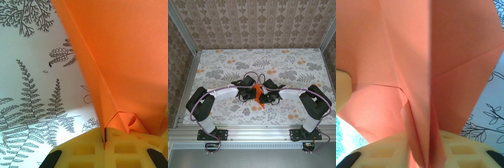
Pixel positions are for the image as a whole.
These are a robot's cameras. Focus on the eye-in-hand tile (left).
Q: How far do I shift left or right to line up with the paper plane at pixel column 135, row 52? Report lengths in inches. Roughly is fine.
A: Something like 1in right.
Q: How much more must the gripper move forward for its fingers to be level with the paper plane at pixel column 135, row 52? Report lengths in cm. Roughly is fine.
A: Still 3cm.
